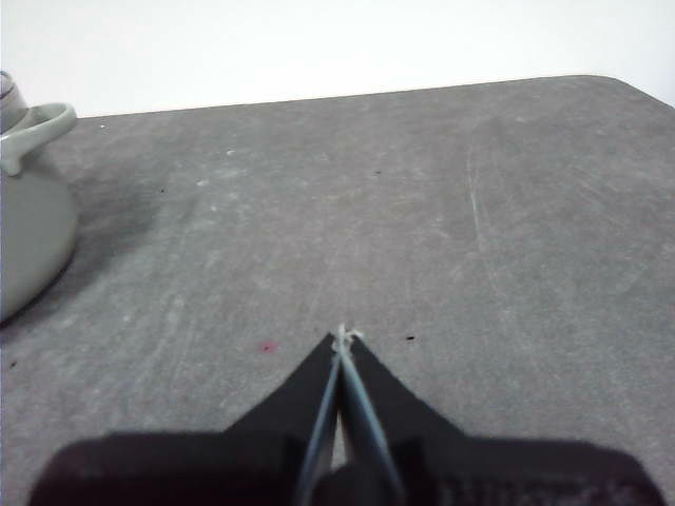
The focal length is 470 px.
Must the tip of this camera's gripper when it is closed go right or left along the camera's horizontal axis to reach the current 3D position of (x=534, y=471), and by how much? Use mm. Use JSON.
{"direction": "right", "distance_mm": 21}

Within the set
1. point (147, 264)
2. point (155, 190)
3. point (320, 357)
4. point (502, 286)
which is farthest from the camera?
point (155, 190)

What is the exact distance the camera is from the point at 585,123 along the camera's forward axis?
1.848 ft

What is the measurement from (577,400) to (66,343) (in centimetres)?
30.6

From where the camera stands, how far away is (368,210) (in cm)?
42.9

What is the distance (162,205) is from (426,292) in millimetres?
281

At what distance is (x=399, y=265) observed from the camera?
1.168 ft

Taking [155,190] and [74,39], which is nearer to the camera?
[155,190]

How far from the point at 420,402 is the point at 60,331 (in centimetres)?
30.6

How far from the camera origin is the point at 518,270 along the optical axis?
1.118 feet

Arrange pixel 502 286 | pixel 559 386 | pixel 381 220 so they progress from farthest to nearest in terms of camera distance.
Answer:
pixel 381 220 > pixel 502 286 > pixel 559 386

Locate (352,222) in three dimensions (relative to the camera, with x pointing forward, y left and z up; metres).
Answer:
(0.413, -0.006, 0.025)

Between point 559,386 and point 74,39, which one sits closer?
point 559,386

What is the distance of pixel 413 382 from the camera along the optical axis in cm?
26.4

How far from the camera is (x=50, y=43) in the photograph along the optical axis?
66.3 centimetres

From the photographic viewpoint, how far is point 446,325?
299 mm

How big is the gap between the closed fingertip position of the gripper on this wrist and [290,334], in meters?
0.174

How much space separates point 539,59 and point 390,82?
0.218 meters

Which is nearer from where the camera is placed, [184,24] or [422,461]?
[422,461]

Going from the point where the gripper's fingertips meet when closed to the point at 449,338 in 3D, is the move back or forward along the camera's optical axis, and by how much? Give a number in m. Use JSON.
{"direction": "forward", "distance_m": 0.156}

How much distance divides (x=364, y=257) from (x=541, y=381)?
0.513 feet

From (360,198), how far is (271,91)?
35.4 centimetres

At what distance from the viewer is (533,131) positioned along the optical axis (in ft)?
1.823

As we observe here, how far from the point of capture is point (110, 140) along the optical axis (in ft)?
2.058

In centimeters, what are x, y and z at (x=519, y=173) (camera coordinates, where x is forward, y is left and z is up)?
(46.8, -17.0, 7.7)

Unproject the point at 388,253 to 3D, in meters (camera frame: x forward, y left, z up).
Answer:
(0.370, -0.033, -0.002)

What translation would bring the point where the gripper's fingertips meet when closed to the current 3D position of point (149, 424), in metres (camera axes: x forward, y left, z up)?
(0.119, 0.104, -0.065)
